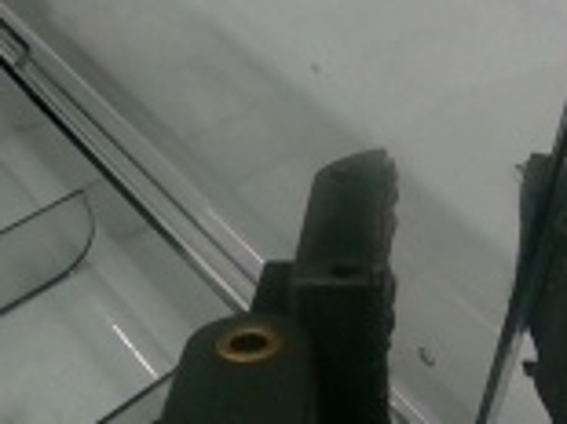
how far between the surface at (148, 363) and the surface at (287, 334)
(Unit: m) 0.128 meters
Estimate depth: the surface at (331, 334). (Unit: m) 0.079 meters
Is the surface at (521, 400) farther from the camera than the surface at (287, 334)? yes
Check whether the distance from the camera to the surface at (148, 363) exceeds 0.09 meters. yes
